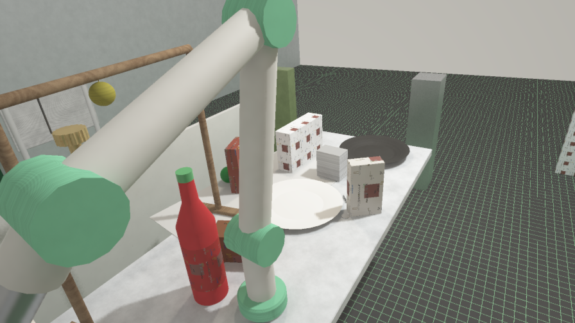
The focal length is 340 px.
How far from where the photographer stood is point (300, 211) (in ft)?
3.253

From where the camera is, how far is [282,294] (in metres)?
0.689

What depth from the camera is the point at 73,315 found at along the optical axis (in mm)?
719

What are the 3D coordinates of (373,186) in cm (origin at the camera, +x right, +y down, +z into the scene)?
(23.1, 6.6, 92.2)

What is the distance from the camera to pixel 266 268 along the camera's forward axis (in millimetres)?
644

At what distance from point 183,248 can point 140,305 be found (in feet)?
0.636

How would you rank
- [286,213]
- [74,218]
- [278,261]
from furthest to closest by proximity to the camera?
[286,213], [278,261], [74,218]

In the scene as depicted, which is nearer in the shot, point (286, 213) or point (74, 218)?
point (74, 218)

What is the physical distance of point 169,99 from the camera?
0.365 meters

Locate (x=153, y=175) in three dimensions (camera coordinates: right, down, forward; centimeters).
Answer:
(-49.5, 5.1, 126.6)

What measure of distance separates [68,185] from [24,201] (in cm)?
3.6

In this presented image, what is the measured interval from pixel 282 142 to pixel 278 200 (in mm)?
220

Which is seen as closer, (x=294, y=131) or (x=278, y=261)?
(x=278, y=261)

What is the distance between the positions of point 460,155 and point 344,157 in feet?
6.118

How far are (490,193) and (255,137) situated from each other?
2.070 meters

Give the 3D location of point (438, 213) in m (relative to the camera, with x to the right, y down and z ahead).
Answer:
(0.874, 0.299, 1.989)

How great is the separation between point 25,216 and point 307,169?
999 mm

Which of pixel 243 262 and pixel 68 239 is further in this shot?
pixel 243 262

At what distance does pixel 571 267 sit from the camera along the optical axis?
1564 mm

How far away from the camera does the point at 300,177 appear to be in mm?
1176

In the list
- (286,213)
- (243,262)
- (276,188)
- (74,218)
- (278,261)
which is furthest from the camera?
(276,188)

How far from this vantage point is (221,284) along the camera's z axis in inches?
28.14

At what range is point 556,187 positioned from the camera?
2144mm
